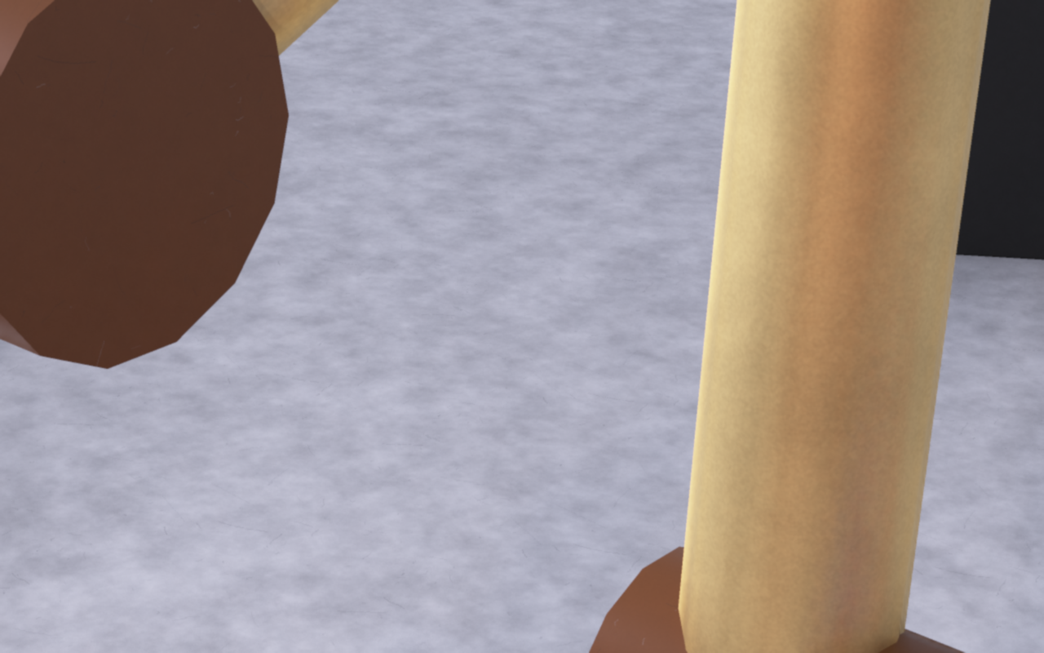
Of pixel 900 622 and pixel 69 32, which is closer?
pixel 69 32

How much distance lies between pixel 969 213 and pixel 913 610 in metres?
1.067

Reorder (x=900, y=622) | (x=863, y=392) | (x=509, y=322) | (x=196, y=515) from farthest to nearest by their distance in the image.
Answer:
(x=509, y=322)
(x=196, y=515)
(x=900, y=622)
(x=863, y=392)

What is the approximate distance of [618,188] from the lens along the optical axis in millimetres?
3745

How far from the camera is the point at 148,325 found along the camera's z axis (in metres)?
0.339

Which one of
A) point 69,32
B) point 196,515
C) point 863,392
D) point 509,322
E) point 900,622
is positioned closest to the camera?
point 69,32

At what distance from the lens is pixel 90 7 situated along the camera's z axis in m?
0.313

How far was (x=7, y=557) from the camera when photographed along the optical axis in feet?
8.568

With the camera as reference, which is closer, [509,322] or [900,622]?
[900,622]

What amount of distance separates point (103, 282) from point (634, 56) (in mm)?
4097

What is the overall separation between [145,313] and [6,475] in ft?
8.252

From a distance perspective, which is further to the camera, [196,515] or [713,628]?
[196,515]

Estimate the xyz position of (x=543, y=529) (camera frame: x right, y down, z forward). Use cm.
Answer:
(2.4, 22.8, 271.4)

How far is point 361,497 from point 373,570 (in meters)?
0.170

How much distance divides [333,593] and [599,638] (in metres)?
2.100

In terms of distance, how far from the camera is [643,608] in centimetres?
48.7

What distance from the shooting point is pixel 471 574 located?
261.4 cm

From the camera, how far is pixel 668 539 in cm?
270.3

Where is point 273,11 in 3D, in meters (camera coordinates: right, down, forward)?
(-0.035, -0.045, 0.343)

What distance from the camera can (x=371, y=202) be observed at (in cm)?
364.9

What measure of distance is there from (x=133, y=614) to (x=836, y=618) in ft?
6.948

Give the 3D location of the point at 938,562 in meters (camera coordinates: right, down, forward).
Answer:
(0.462, 0.262, 2.676)

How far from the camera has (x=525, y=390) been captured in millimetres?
3052
